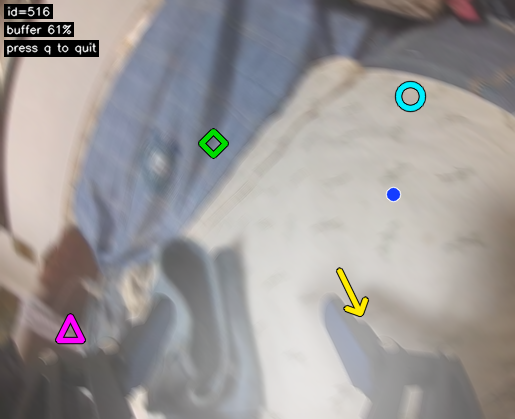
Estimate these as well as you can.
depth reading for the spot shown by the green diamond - 51.1cm
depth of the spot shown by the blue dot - 16.6cm
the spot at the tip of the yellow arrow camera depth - 14.2cm
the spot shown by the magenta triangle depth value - 67.9cm
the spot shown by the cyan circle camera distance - 18.7cm
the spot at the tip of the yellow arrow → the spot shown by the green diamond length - 46.3cm
